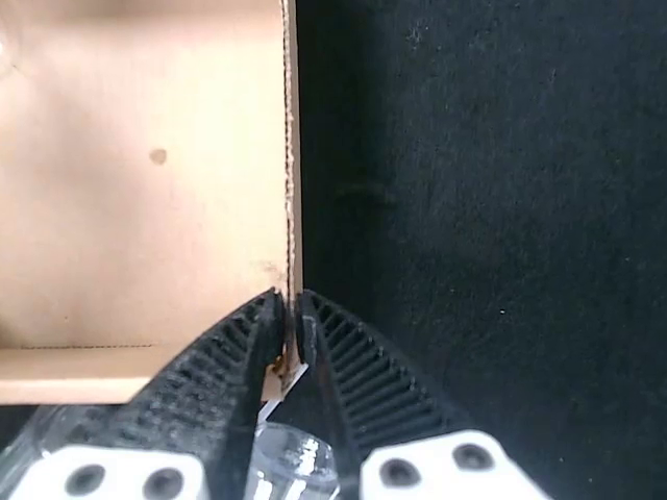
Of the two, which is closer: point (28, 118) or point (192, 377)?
point (192, 377)

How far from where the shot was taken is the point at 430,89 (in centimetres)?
16.5

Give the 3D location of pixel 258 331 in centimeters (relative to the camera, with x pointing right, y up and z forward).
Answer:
(-1.7, -2.2, 11.6)

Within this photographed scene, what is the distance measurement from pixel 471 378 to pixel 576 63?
0.369 feet

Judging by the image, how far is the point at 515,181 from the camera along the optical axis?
6.31 inches

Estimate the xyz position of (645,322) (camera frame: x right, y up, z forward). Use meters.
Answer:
(0.103, -0.026, 0.154)

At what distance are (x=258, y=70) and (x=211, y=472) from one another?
12.7 centimetres

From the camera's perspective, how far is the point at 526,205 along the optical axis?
0.159 m

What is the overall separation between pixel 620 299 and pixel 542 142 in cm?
5.8

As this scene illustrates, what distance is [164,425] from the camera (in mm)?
87

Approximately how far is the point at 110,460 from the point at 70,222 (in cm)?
10.9

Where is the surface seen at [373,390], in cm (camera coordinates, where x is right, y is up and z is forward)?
(1.0, -3.1, 9.9)

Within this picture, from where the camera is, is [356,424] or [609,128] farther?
[609,128]

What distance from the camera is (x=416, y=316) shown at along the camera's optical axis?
0.526 feet

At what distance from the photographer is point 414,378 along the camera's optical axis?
10.1 centimetres

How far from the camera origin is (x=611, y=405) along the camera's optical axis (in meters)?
0.154

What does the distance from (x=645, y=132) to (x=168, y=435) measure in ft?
0.552

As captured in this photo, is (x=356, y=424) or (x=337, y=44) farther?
(x=337, y=44)

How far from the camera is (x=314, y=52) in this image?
170mm

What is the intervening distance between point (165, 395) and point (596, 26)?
17.5 centimetres

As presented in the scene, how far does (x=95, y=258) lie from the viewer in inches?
6.34
